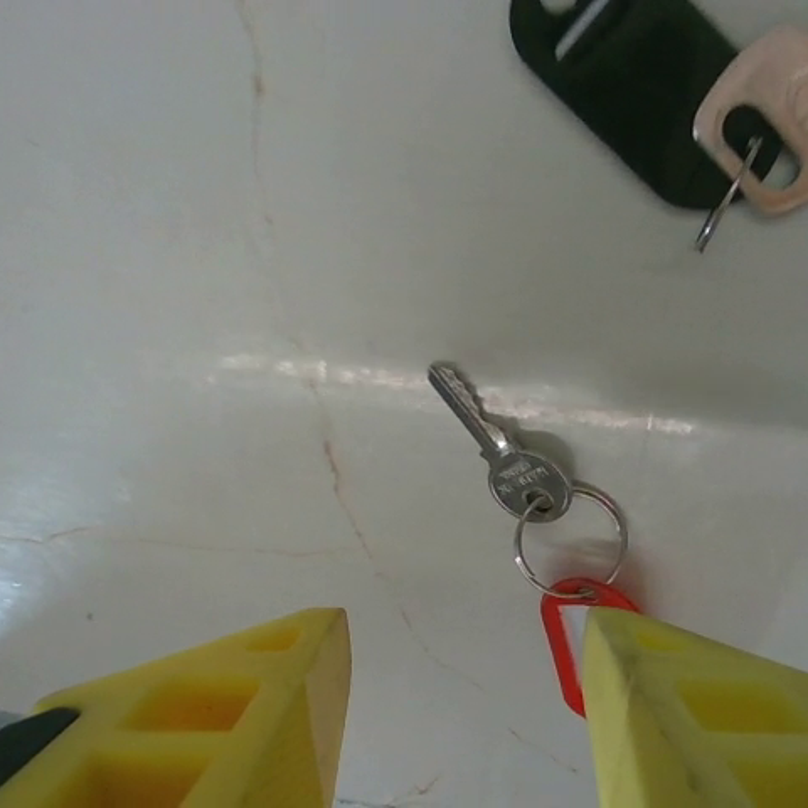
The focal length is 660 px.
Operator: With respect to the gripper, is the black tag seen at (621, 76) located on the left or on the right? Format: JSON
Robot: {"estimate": "right"}
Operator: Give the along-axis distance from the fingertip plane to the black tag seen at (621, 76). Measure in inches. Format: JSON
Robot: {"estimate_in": 1.7}
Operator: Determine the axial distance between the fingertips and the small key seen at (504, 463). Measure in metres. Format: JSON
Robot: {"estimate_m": 0.046}
